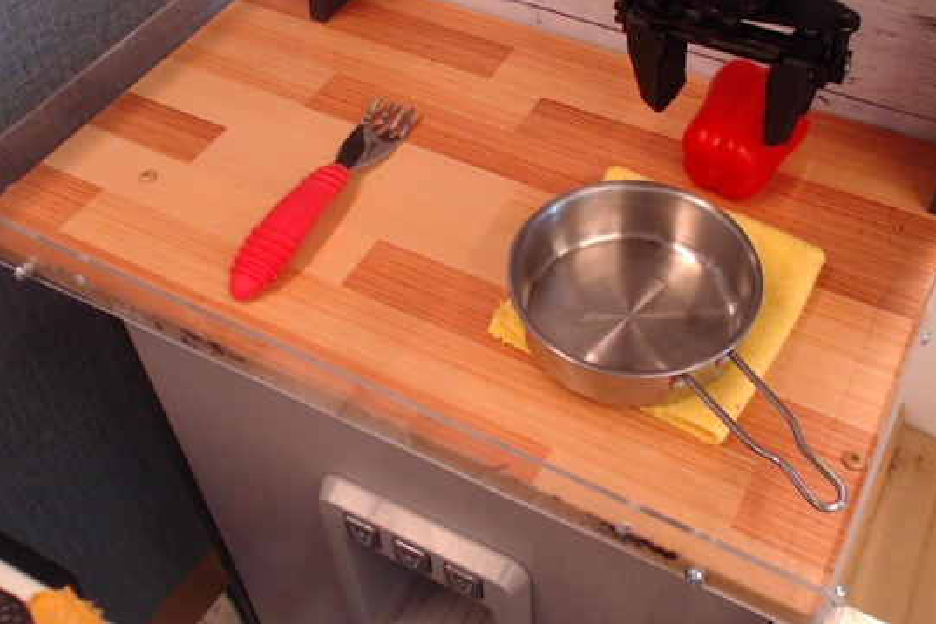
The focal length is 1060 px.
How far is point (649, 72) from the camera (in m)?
0.458
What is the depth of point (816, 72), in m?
0.422
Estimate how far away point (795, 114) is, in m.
0.430
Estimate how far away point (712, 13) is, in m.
0.417
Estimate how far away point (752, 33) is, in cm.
43.2
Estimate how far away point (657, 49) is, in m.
0.448
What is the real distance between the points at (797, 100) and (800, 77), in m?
0.012
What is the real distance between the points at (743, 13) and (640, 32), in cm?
4.8
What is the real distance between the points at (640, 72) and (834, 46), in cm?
8.6
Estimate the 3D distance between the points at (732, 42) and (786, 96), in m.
0.032
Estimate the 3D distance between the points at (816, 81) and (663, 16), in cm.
6.9
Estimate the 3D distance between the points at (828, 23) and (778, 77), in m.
0.029
